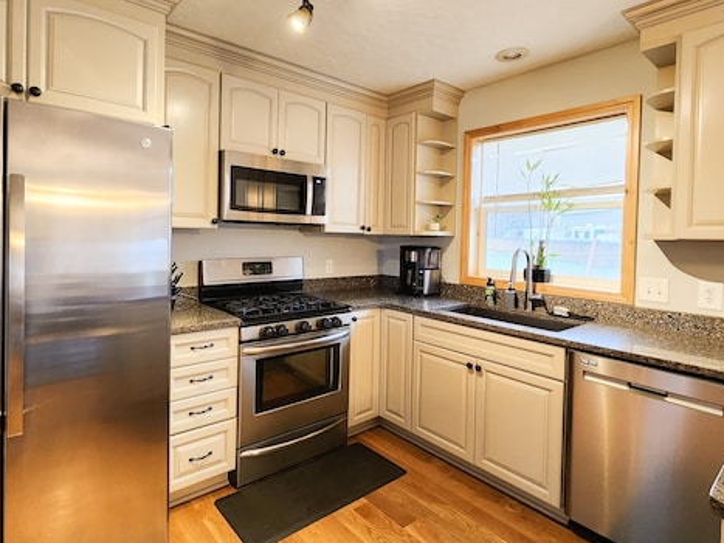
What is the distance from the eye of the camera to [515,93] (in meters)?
2.74

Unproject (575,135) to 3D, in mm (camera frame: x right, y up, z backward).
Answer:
(1318, 853, -2573)

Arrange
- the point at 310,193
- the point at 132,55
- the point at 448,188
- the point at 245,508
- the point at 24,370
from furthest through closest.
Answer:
1. the point at 448,188
2. the point at 310,193
3. the point at 245,508
4. the point at 132,55
5. the point at 24,370

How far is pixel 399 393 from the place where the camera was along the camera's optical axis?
281cm

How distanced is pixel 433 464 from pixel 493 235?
5.14 ft

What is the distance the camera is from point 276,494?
2230 millimetres

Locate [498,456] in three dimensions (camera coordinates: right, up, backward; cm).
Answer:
(71, -96, -231)

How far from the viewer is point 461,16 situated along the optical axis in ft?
6.33

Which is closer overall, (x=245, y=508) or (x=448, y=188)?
(x=245, y=508)

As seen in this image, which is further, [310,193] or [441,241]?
[441,241]

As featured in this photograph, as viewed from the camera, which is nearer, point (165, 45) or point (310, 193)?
point (165, 45)

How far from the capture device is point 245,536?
1935 mm

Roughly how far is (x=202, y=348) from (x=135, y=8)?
5.18 ft

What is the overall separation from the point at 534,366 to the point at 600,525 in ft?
2.25

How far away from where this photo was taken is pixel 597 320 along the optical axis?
2.42 meters

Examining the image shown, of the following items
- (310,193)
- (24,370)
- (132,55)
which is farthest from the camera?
(310,193)

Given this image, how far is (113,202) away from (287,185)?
4.30 feet

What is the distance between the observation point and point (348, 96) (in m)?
2.91

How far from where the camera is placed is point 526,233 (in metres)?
2.84

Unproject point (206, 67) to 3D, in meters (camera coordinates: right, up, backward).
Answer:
(-0.89, 1.17, -2.22)

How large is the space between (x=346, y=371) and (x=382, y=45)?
6.45 ft

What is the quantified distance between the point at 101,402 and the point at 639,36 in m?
2.97

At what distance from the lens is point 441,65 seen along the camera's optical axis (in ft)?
8.36
